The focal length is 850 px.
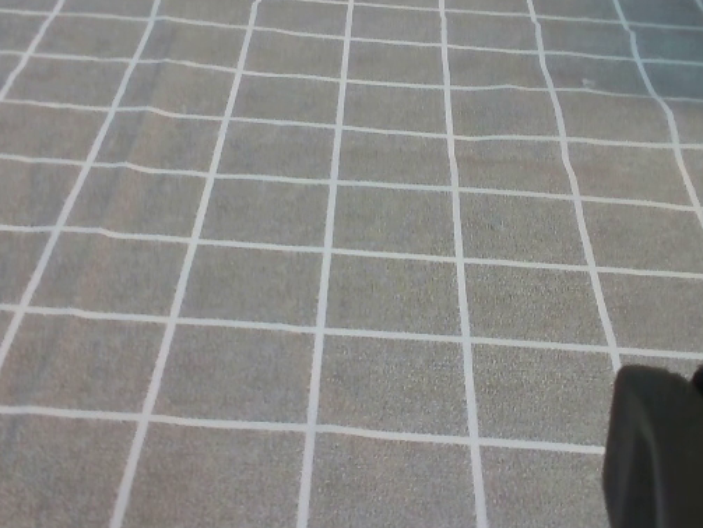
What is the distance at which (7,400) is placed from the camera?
0.253 metres

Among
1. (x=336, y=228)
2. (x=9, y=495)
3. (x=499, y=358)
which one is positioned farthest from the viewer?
(x=336, y=228)

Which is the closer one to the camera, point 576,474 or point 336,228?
point 576,474

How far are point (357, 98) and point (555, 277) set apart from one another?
0.133 meters

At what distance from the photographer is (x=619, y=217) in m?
0.329

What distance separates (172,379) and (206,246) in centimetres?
6.1

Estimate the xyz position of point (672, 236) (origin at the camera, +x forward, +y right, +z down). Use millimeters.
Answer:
(323, 122, -10)

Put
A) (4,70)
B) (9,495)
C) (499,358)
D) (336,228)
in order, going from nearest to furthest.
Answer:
(9,495) → (499,358) → (336,228) → (4,70)

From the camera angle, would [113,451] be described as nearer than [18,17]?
Yes

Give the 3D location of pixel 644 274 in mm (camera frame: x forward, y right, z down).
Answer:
(306, 106, 4)

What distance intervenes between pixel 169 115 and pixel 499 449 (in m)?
0.206

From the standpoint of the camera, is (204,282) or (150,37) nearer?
(204,282)

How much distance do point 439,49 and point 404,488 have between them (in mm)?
249

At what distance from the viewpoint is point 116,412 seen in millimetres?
252

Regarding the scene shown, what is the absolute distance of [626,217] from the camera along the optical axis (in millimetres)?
330

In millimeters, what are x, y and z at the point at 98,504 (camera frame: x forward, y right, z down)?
(230, -68, 65)

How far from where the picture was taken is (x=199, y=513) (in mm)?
229

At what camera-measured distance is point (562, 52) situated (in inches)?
16.62

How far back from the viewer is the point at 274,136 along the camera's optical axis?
14.10 inches

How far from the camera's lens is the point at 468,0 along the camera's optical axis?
1.505ft

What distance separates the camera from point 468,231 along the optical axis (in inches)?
12.55

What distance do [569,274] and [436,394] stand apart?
76 mm

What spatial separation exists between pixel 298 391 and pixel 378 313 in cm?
4.2
